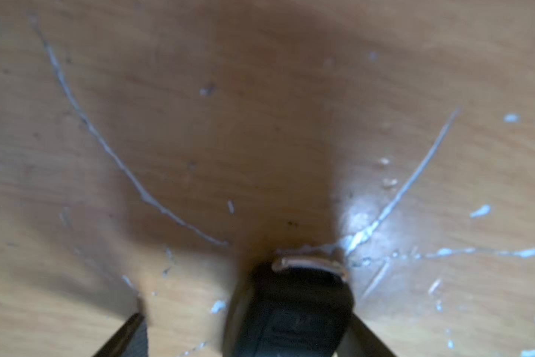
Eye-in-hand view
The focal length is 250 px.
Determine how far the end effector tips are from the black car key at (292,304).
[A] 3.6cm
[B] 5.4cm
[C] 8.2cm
[A] 3.6cm
